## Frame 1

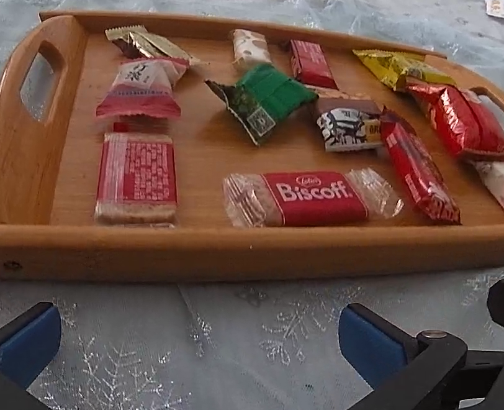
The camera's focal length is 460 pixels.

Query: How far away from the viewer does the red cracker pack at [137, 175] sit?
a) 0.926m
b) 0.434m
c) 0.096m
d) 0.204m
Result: d)
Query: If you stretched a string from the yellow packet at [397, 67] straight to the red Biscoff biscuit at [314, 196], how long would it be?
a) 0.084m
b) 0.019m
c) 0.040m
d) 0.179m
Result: d)
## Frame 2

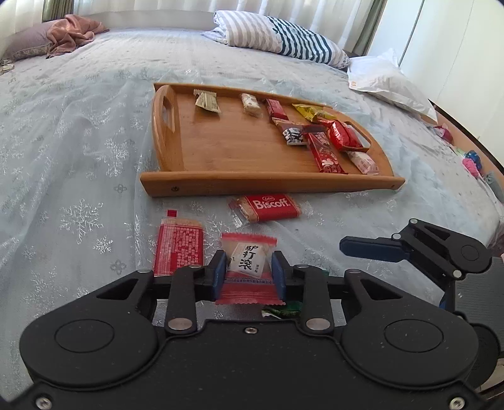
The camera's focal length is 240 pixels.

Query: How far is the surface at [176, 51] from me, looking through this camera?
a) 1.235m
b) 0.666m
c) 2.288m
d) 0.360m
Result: b)
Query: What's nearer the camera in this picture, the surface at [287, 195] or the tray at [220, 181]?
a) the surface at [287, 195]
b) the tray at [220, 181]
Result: b)
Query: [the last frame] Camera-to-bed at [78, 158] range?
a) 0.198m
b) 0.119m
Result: a)
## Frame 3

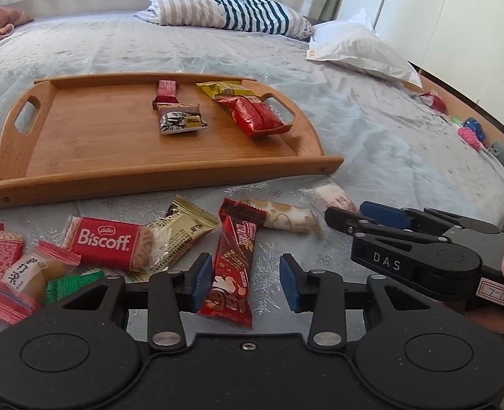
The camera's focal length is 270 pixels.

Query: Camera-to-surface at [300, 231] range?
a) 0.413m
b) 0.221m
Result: b)
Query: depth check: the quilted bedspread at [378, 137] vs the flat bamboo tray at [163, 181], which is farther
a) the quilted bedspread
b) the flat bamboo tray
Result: a)
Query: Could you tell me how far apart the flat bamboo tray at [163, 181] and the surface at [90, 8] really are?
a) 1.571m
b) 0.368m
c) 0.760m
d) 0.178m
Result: a)
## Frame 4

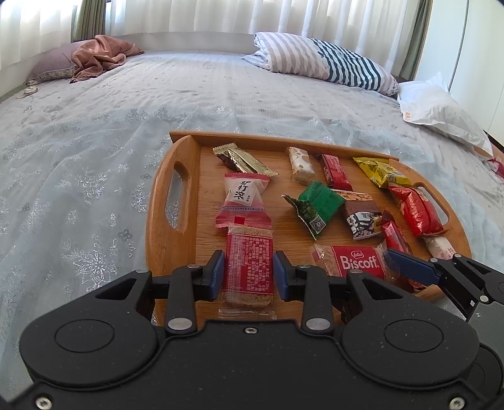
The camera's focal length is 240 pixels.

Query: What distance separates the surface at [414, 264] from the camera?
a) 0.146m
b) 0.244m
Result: a)
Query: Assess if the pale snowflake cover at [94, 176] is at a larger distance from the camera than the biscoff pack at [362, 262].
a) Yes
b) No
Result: a)
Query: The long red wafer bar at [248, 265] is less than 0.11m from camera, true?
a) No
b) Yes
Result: a)
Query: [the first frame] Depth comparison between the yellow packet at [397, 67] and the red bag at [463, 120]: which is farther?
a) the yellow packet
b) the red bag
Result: a)
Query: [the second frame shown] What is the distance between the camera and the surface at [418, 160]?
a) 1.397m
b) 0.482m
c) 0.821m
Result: b)
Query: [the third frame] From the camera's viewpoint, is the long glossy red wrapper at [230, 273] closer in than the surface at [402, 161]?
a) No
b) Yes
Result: b)
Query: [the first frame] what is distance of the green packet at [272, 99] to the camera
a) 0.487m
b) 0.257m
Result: b)
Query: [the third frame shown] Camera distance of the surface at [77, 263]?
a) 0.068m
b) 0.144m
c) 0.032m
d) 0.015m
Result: b)
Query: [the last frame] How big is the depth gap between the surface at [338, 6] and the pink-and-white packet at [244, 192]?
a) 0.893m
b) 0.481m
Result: a)
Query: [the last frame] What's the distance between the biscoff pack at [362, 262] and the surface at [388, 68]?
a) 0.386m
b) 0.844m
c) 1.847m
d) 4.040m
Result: c)
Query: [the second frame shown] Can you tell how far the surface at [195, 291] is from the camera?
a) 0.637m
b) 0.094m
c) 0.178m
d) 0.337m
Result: b)
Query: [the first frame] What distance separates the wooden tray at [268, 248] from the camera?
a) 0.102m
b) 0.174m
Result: b)
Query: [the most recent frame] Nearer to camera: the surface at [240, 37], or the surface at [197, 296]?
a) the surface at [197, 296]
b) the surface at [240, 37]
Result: a)
